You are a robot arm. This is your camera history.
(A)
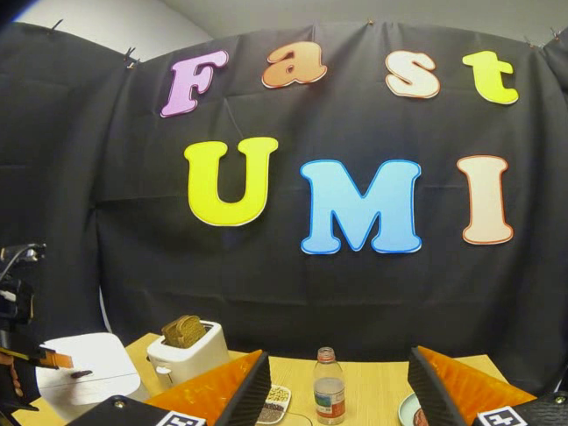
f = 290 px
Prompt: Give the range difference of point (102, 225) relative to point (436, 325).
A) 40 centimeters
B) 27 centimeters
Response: B

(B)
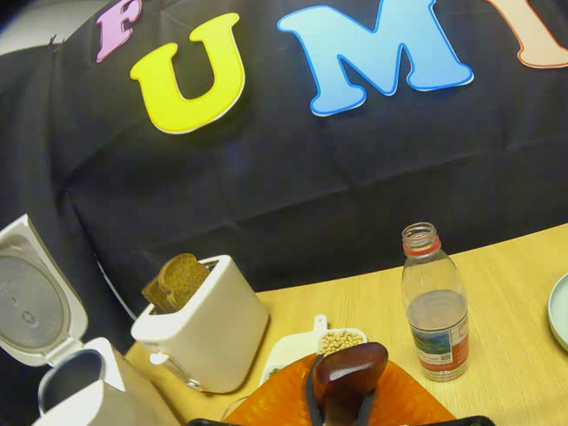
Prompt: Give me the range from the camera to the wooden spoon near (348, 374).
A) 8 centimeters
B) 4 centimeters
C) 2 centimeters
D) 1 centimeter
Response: A

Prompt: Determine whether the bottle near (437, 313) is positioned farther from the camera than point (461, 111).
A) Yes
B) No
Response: B

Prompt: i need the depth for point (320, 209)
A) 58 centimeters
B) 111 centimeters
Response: A

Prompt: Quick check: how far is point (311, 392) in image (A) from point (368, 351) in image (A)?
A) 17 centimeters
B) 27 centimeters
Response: B

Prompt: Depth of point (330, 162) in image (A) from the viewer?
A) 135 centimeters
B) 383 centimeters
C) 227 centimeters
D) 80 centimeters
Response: D

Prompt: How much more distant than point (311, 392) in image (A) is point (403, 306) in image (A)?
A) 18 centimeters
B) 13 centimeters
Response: A

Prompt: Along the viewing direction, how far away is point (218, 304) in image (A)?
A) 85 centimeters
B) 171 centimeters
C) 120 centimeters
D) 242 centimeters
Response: A

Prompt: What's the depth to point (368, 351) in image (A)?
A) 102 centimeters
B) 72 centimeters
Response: B

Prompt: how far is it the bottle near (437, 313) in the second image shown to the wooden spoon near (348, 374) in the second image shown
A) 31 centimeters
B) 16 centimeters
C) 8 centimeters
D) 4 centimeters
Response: B

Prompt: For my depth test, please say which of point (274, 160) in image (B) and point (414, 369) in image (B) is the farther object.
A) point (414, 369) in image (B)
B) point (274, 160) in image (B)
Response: B

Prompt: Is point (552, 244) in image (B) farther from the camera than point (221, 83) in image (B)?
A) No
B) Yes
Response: A

